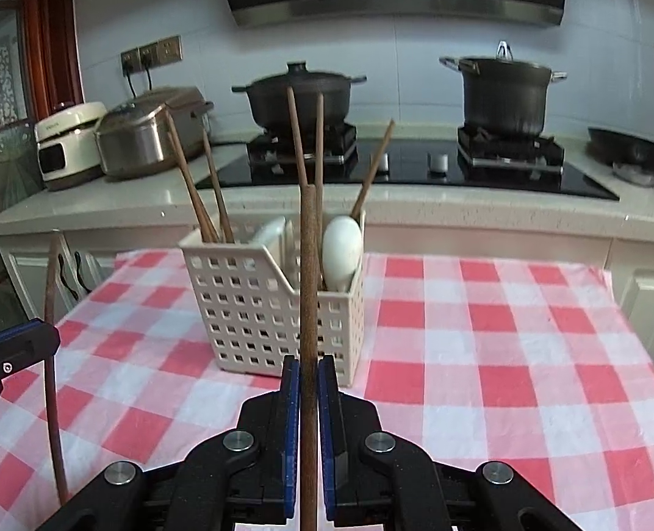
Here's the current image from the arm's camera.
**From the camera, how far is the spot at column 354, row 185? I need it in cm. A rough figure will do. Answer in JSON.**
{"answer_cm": 60}

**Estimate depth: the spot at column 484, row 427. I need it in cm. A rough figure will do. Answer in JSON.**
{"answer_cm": 28}

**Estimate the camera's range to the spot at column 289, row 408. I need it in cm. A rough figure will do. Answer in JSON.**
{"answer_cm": 9}

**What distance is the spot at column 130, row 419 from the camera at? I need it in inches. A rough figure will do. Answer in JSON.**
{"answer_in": 12}

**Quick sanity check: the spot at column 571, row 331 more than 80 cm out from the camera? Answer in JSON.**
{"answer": false}

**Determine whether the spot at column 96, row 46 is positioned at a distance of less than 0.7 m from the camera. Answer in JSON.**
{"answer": false}

